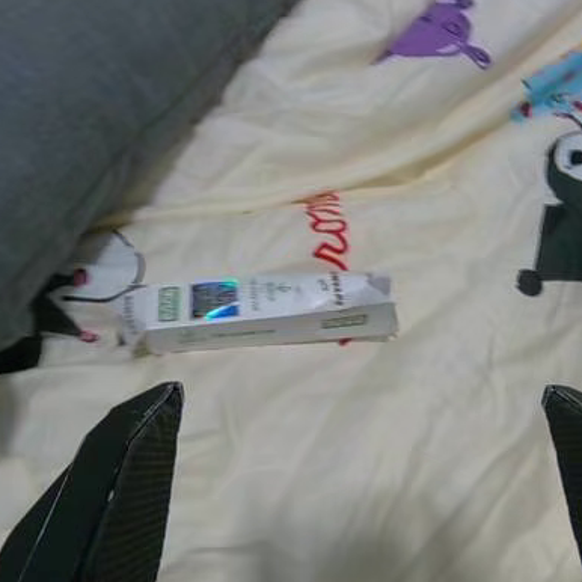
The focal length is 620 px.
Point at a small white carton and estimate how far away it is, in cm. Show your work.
Location: (257, 311)
Edge pixels: (120, 318), (394, 304)
Span in the image = sqrt((394 - 120)^2 + (318 - 304)^2) = 274 px
Real span: about 14.3 cm
Depth = focal length * real span / span in the image = 620 * 14.3 / 274 = 32.4 cm
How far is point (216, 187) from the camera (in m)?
0.41
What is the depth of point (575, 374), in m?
0.36
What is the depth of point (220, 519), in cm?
29.7
